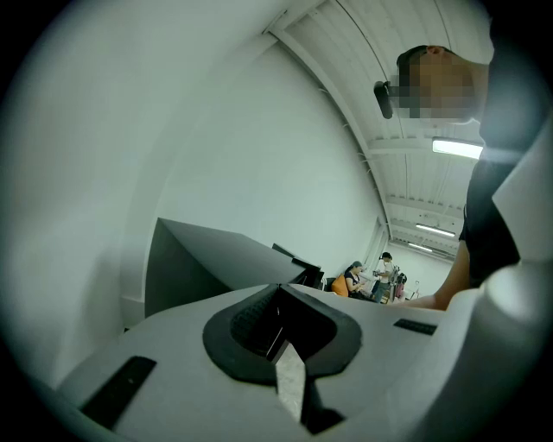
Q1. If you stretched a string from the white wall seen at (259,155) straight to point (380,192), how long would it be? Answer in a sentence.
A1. The vector from the white wall seen at (259,155) to point (380,192) has a length of 2783 millimetres.

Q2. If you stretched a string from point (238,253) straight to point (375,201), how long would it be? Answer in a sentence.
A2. The vector from point (238,253) to point (375,201) has a length of 3211 millimetres.

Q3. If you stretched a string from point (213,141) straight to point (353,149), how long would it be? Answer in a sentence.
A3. The vector from point (213,141) to point (353,149) has a length of 1863 millimetres.

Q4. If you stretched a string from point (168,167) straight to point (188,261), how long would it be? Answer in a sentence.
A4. The vector from point (168,167) to point (188,261) has a length of 671 millimetres.

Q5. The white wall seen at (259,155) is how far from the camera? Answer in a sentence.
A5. Looking through the camera, the white wall seen at (259,155) is about 858 millimetres away.

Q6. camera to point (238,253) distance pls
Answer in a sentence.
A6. From the lens, point (238,253) is about 283 millimetres away.

